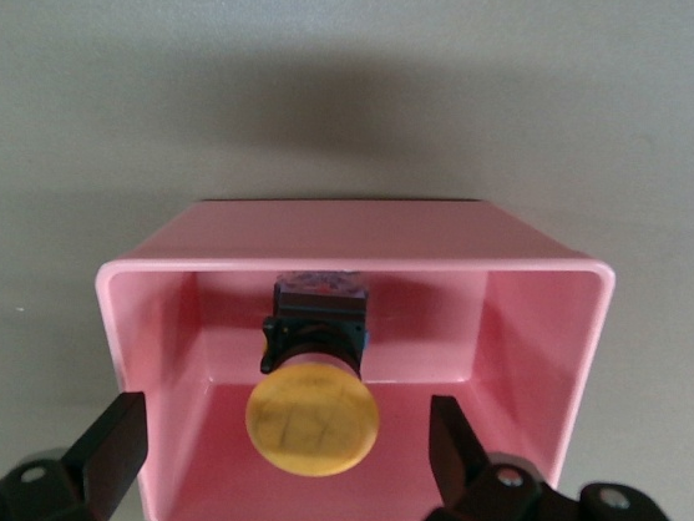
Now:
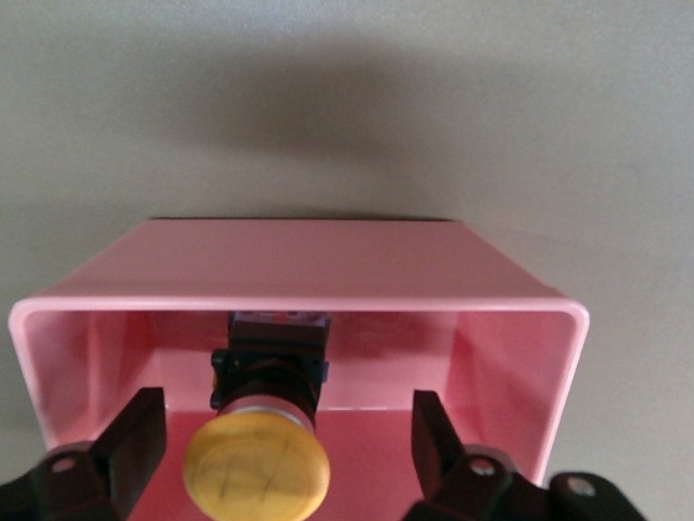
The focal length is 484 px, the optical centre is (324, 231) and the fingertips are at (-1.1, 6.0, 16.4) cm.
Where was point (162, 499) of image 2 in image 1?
[209, 463]
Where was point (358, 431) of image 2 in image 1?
[393, 402]
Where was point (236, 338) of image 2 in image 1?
[283, 307]
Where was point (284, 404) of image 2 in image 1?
[334, 360]
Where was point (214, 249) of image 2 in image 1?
[261, 224]
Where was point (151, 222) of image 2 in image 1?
[200, 203]
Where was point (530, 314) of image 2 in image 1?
[556, 275]
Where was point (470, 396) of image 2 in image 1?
[497, 367]
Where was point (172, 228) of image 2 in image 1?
[220, 207]
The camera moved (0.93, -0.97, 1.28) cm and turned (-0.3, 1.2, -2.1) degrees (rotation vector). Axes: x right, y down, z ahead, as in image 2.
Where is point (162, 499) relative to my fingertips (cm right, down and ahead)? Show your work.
Match in image 1: (209, 463)
Lens distortion: small
Corrected for the turn = (209, 463) rotated by (0.3, -1.2, 2.1) degrees = (190, 457)
Disparity in y = 457 - 499 = -42 px
Pixels from centre = 457 - 231 = 226 px
Depth = (focal length * move down - pixels from centre * move ahead) / disparity = (484 * (-0.97) - 226 * 1.28) / (-42) = (-469.48 - 289.28) / (-42) = -758.76 / (-42) = 18.1 cm
Right of the camera ≈ -6.1 cm
Down from the camera ≈ 10.2 cm
From the fingertips = (right, down, depth) - fingertips = (-6.1, 10.2, 18.1) - (-1.1, 6.0, 16.4) = (-5.0, 4.2, 1.7) cm
Between the fingers? no
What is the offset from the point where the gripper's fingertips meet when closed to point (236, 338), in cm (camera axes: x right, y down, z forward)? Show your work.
Match in image 1: (283, 307)
Lens distortion: small
Corrected for the turn = (283, 307) rotated by (0.3, -1.2, 2.1) degrees = (270, 303)
Disparity in y = 303 - 338 = -35 px
Pixels from centre = 303 - 231 = 72 px
Depth = (focal length * move down - pixels from centre * move ahead) / disparity = (484 * (-0.97) - 72 * 1.28) / (-35) = (-469.48 - 92.16) / (-35) = -561.64 / (-35) = 16.0 cm
Right of the camera = (x - centre x) * depth / focal length = (236 - 324) * 16.0 / 484 = -2.9 cm
Down from the camera = (y - centre y) * depth / focal length = (338 - 231) * 16.0 / 484 = 3.5 cm
From the fingertips = (right, down, depth) - fingertips = (-2.9, 3.5, 16.0) - (-1.1, 6.0, 16.4) = (-1.8, -2.5, -0.4) cm
Between the fingers? no
